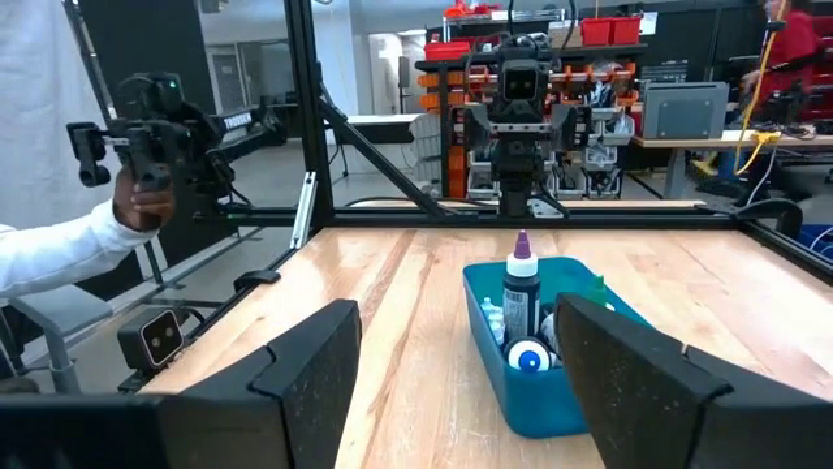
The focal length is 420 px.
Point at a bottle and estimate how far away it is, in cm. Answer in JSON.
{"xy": [522, 282], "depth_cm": 33.8}
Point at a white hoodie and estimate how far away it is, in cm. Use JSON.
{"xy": [56, 254], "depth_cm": 50.6}
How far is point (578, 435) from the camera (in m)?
0.312
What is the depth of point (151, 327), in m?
0.395
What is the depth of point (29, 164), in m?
1.847
